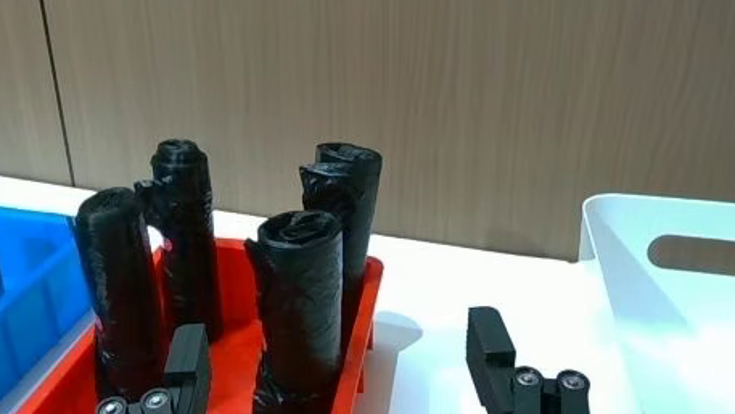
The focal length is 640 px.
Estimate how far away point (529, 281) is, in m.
0.583
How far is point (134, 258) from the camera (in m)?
0.370
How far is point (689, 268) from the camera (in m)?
0.578
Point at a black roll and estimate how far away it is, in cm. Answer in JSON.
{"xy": [110, 231], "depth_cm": 35.7}
